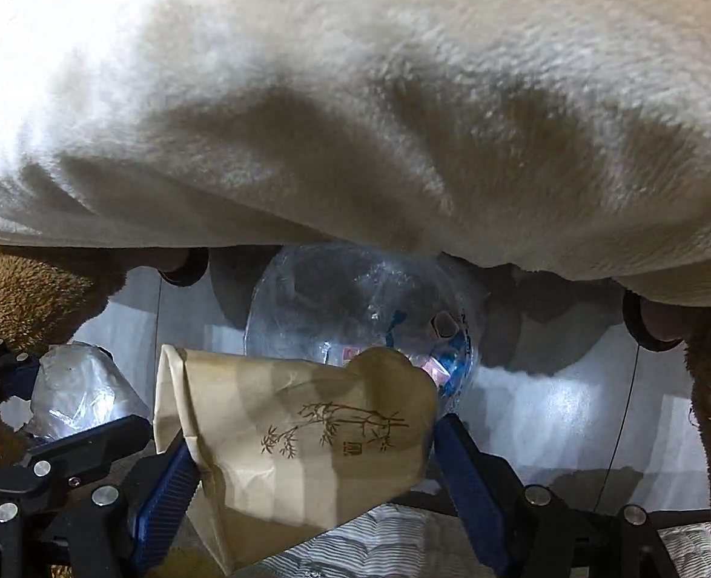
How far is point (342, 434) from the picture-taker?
101mm

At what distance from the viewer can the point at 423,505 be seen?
44.6cm

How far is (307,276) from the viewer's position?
1.363 ft

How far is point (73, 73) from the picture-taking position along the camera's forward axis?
0.057 meters

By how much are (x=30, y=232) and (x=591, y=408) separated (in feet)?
1.977

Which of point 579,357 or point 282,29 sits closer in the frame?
point 282,29

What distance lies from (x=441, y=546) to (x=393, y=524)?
6.0cm

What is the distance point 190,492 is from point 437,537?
330 millimetres

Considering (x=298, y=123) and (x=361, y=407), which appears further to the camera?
(x=361, y=407)

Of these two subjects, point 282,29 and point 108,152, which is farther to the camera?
point 108,152

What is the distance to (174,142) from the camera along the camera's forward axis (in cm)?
7.0

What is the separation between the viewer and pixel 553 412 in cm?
42.6

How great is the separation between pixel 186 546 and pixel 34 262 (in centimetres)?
30.2

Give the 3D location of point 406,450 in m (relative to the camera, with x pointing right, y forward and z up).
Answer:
(0.016, 0.105, -0.049)

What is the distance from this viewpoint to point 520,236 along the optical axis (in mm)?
96

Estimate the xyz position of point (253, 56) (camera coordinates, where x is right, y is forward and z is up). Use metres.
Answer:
(-0.015, 0.051, 0.039)

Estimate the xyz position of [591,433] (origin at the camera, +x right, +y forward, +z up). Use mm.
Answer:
(331, 406, -184)

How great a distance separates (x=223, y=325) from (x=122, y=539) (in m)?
0.553

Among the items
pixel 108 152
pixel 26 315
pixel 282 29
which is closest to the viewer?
pixel 282 29

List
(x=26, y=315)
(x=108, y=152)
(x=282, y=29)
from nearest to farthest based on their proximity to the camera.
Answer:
1. (x=282, y=29)
2. (x=108, y=152)
3. (x=26, y=315)

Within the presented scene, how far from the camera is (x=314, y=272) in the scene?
1.376 feet

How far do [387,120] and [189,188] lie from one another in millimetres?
66

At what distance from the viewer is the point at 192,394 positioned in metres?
0.083
